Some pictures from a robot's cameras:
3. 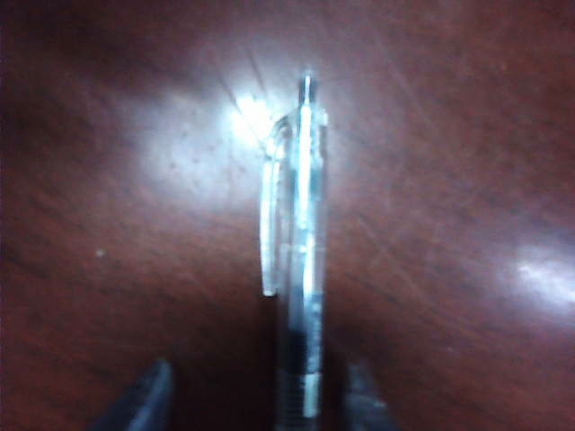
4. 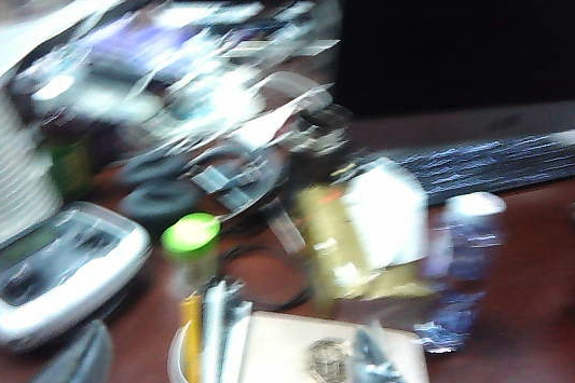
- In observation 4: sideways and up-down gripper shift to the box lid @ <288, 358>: Right 1.8 cm / down 28.3 cm.
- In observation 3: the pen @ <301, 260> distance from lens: 10.3 cm.
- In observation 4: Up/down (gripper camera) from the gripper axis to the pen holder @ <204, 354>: Down.
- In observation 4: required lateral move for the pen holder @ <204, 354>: Left.
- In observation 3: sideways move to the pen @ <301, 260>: Right 1.1 cm.
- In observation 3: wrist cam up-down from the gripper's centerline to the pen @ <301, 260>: Up 1.8 cm.
